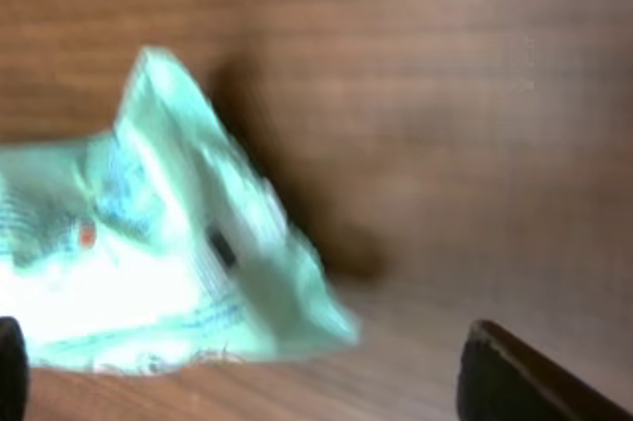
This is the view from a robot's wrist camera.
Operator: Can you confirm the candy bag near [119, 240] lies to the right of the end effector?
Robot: no
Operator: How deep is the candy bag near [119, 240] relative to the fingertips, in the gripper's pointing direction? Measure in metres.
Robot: approx. 0.06 metres
